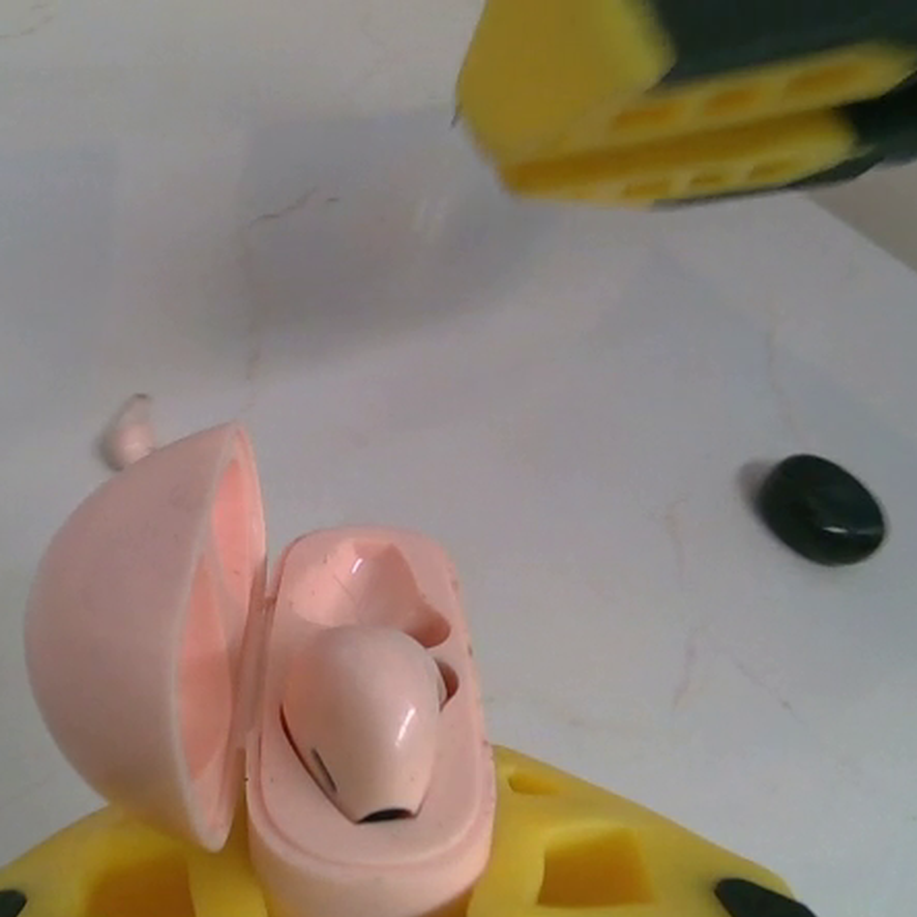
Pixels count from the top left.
Which object is larger in real-world size, the pale pink charging case @ (160, 646) or the lid? -> The pale pink charging case.
In camera-relative terms, what left/right, up/down and forward/back movement carries the pale pink charging case @ (160, 646) to the position of the lid @ (145, 590)? I need it in mm. -> Left 2 mm, then up 3 mm, then forward 4 mm.
